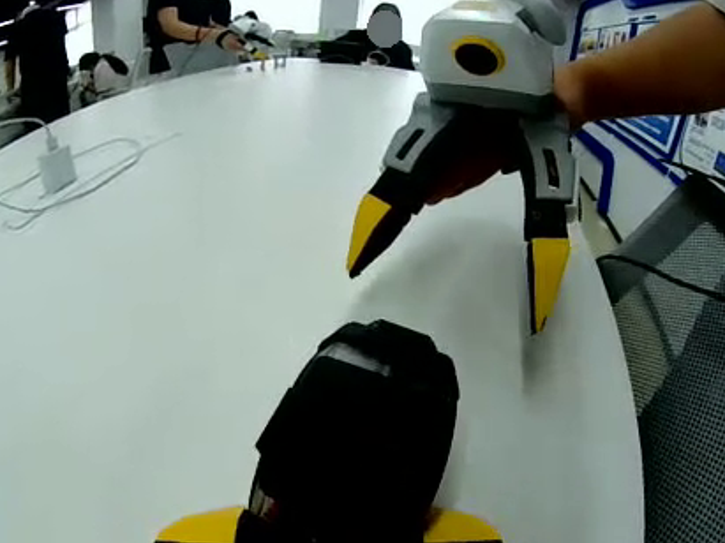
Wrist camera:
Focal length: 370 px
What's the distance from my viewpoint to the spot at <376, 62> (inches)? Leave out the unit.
61.2

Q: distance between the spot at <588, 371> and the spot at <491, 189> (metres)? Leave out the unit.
0.280

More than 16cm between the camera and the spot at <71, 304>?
yes

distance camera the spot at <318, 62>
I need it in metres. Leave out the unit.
1.551

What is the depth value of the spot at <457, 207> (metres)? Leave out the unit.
0.378

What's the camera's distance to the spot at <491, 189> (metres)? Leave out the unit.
0.441

